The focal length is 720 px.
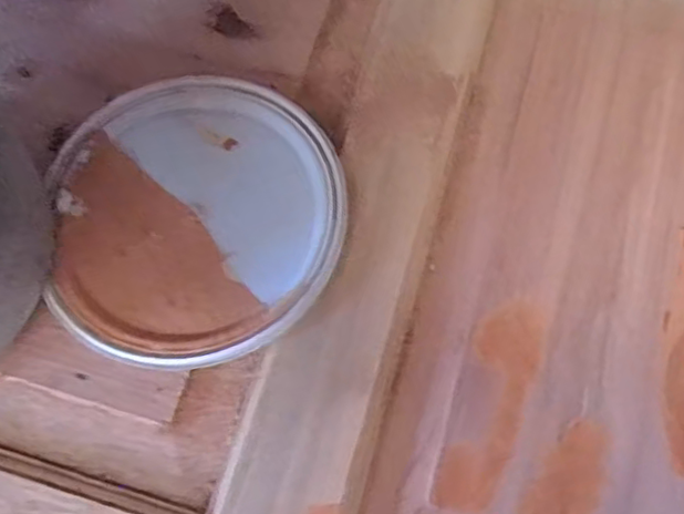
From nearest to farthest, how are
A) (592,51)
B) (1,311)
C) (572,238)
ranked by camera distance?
(1,311) → (572,238) → (592,51)

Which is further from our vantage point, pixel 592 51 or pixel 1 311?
pixel 592 51

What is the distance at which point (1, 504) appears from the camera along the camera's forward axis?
1.171ft

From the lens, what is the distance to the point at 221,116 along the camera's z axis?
43.7cm

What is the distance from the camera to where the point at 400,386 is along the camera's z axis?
38.4 cm

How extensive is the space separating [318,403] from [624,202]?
21.4 cm

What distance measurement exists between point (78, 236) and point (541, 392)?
27.3 centimetres

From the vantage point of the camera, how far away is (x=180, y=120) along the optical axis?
439 mm

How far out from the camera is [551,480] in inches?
14.43

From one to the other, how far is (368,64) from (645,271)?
0.684 feet

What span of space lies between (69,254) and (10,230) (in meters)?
0.07

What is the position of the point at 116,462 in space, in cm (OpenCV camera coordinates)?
(-11.9, 10.8, 37.8)

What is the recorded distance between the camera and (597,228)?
1.357ft

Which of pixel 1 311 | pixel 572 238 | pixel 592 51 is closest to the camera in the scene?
pixel 1 311

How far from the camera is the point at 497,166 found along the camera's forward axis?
1.421 ft

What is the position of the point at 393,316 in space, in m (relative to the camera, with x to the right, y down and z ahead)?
(0.028, 0.033, 0.394)

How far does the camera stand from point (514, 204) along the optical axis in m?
0.42

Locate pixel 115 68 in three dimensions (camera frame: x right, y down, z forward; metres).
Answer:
(-0.145, -0.121, 0.459)

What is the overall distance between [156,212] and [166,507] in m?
0.16

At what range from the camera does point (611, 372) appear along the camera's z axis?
1.258 feet

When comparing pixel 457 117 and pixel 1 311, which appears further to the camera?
pixel 457 117

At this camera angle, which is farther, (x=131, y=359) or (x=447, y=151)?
(x=447, y=151)

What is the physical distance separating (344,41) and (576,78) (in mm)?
150
